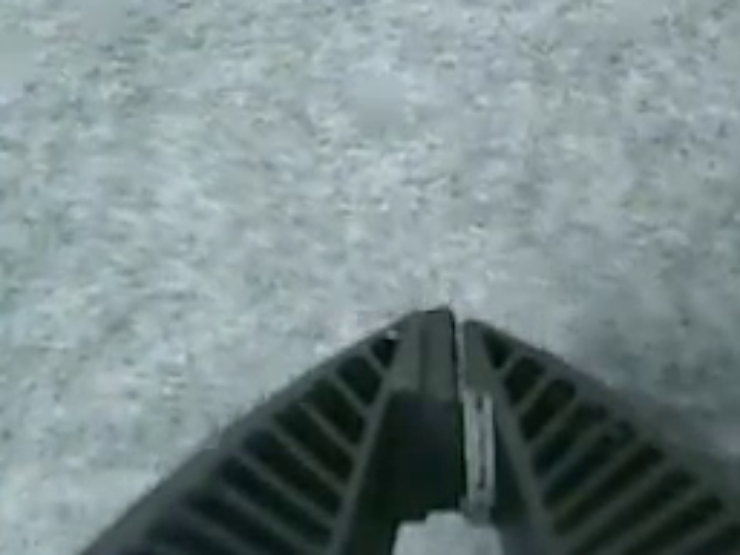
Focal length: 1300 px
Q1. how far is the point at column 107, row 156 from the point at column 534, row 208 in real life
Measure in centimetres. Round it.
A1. 7 centimetres

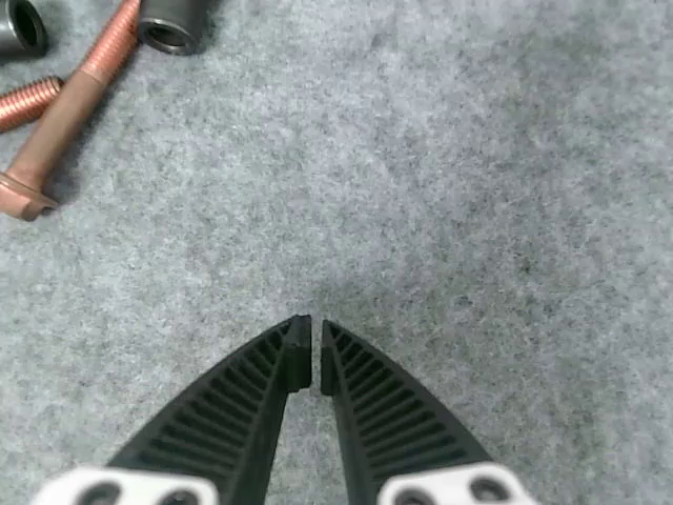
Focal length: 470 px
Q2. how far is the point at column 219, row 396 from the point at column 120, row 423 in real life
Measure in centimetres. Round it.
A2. 6 centimetres

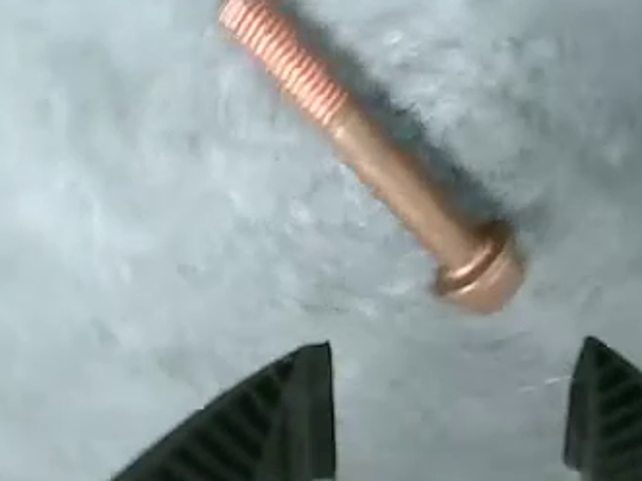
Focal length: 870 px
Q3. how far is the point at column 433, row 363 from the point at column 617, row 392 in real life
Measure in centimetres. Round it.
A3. 8 centimetres

